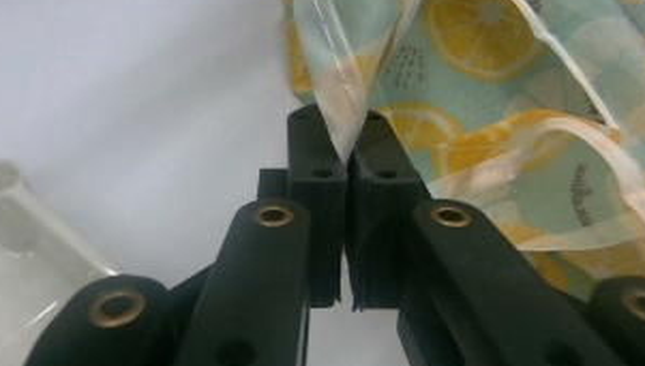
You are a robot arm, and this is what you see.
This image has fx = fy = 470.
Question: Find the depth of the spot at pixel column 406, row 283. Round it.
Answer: Around 0.08 m.

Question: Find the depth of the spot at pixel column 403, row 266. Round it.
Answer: Around 0.09 m.

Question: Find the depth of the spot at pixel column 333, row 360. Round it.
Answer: Around 0.19 m.

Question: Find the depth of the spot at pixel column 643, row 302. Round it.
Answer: Around 0.06 m.

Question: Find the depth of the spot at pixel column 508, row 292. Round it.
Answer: Around 0.06 m.

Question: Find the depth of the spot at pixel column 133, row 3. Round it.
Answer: Around 0.29 m.

